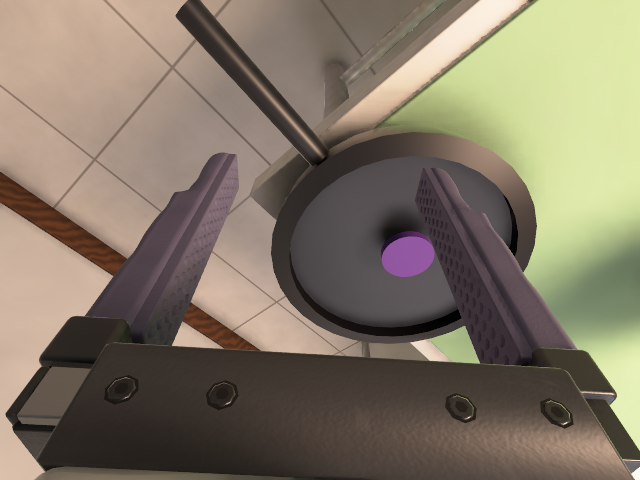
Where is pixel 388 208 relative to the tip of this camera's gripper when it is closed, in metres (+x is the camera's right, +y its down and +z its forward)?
(0.066, -0.004, 0.214)

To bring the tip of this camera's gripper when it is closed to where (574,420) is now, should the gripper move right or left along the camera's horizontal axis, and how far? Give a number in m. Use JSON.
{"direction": "right", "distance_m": 0.035}

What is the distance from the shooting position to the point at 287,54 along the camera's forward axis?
1.015 meters

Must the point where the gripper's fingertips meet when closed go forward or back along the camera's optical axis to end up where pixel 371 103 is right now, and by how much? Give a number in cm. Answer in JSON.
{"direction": "forward", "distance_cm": 20.4}

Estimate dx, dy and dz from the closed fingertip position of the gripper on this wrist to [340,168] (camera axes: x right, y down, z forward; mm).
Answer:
(15, -38, 172)

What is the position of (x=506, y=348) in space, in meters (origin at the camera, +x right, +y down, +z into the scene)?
(0.043, 0.025, 0.086)

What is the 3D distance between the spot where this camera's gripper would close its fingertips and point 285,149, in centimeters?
104.4

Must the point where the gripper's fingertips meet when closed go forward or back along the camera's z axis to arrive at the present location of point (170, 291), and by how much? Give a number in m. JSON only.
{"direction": "back", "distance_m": 0.074}

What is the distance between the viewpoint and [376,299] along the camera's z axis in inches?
17.81

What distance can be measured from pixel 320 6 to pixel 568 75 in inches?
30.97

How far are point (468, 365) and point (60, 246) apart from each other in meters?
1.504

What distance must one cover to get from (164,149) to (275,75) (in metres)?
0.431

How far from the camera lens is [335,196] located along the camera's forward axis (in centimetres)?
37.0

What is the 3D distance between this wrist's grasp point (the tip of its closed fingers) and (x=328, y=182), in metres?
0.181

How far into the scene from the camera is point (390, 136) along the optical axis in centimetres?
32.3

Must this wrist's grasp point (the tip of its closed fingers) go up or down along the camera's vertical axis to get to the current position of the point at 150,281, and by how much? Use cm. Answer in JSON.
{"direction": "down", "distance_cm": 3.8}

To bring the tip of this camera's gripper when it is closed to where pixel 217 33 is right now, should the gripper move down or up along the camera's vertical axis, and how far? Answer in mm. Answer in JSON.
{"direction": "up", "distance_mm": 134}

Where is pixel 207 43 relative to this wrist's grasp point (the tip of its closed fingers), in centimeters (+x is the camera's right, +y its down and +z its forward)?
(-9.3, -12.8, 12.6)

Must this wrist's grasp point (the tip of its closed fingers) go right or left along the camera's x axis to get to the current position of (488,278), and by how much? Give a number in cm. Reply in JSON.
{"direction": "right", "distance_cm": 4.2}

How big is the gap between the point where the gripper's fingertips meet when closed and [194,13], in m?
0.210
